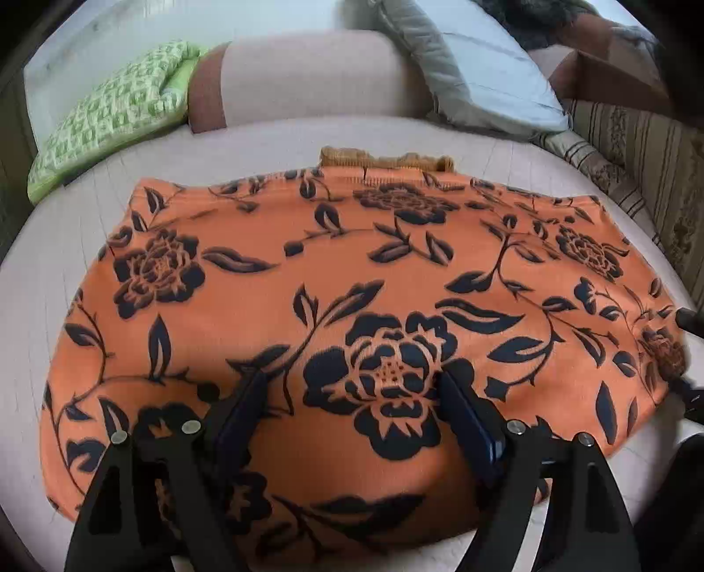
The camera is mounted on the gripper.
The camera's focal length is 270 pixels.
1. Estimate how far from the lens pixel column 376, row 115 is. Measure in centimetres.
44.1cm.
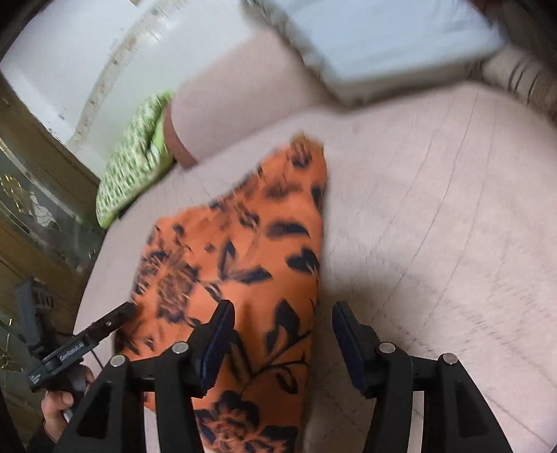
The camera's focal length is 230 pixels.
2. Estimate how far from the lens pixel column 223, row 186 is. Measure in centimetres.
39.8cm.
